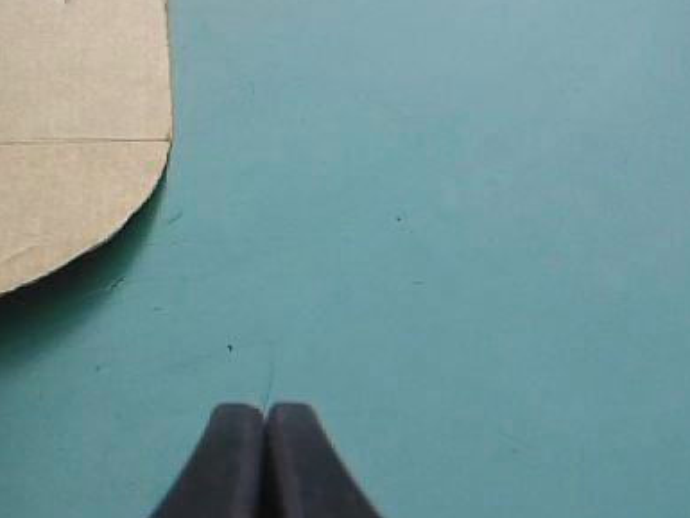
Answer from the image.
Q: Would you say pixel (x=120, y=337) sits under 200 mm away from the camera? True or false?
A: false
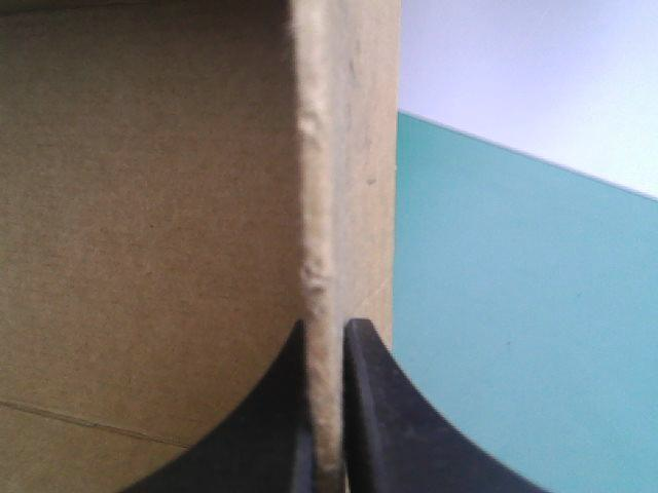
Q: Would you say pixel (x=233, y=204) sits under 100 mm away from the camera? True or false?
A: false
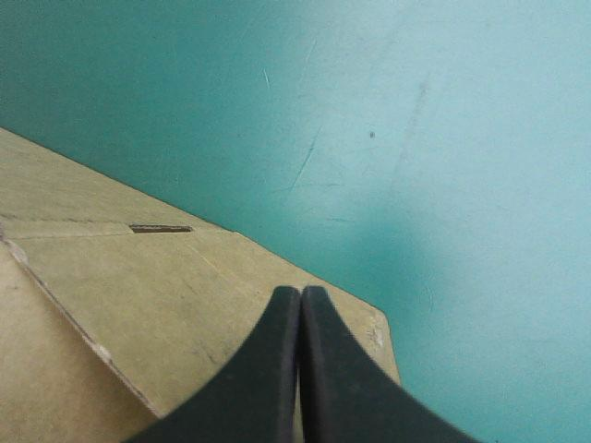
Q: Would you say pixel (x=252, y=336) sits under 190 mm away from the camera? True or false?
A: true
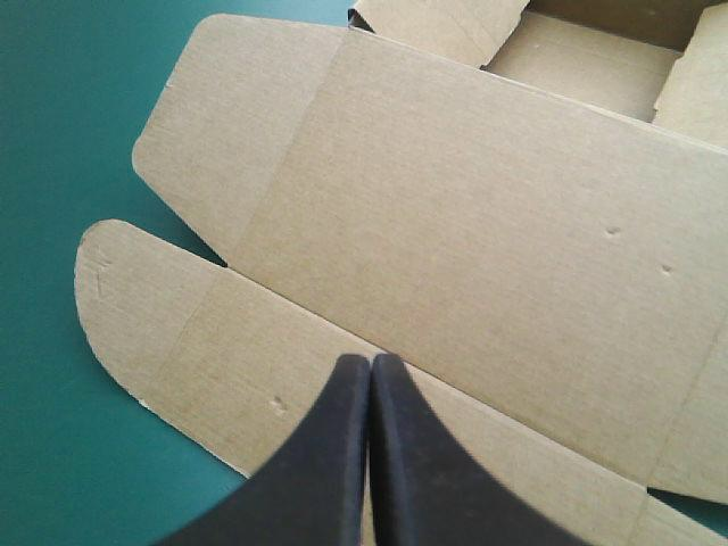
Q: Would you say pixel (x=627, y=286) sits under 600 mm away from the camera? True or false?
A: true
